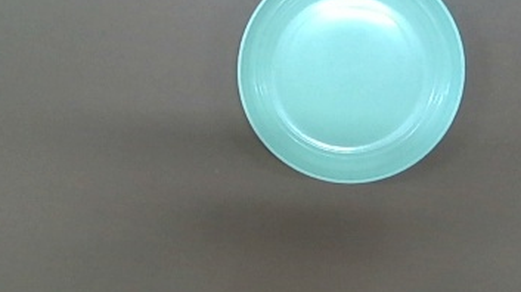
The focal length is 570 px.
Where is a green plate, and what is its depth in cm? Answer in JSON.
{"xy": [352, 55], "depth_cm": 51.4}
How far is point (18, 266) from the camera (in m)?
0.561
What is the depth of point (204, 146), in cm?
53.7
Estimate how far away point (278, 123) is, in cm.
51.7
